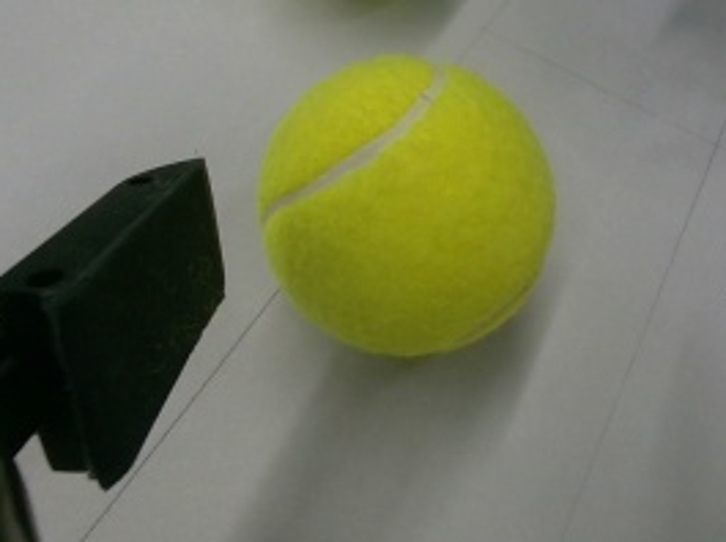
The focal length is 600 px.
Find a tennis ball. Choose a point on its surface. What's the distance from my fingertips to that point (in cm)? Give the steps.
Where the fingertips would meet: pixel (464, 215), depth ≈ 10.8 cm
Tennis ball: pixel (406, 184), depth ≈ 10.9 cm
Forward = object depth - fingertip depth = 10.9 - 10.8 = 0.1 cm
Right of the fingertips ≈ -1.0 cm
Down from the fingertips ≈ -0.6 cm
Total distance = sqrt(forward^2 + right^2 + down^2) = sqrt(0.1^2 + (-1.0)^2 + (-0.6)^2) = 1.2 cm
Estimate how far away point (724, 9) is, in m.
0.244
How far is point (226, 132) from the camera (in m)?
0.182
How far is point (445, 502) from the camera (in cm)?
13.9
